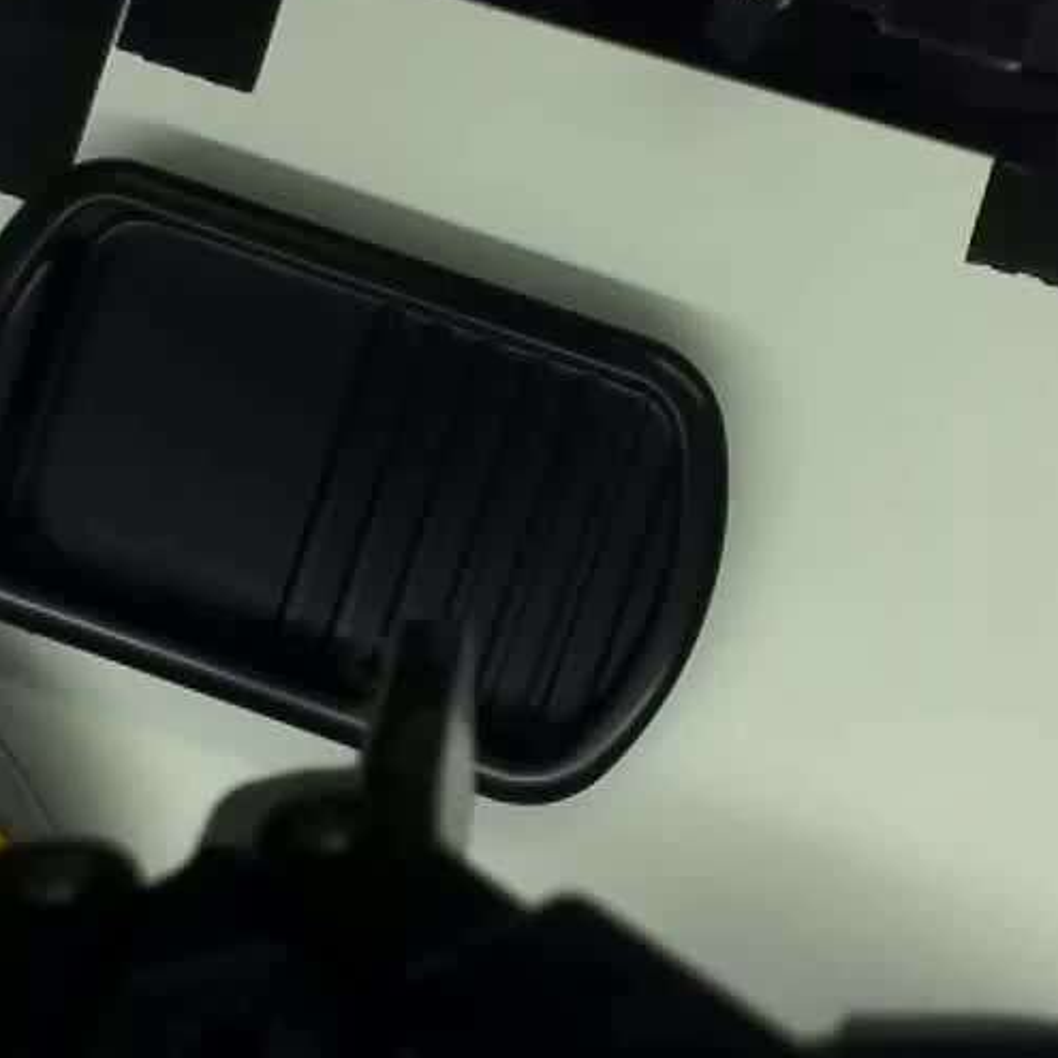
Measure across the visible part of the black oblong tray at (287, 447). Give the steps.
Actual size ≈ 15.4 cm
Edges: (245, 704), (402, 257)
Apparent size = sqrt((402 - 245)^2 + (704 - 257)^2) = 474 px
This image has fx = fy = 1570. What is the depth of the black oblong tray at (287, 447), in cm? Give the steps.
Depth = focal length * actual size / apparent size = 1570 * 15.4 / 474 = 51.0 cm
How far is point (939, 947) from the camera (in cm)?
51.8
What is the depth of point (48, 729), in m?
0.540
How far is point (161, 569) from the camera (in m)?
0.534
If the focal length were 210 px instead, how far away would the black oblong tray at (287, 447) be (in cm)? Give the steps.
Depth = focal length * actual size / apparent size = 210 * 15.4 / 474 = 6.8 cm
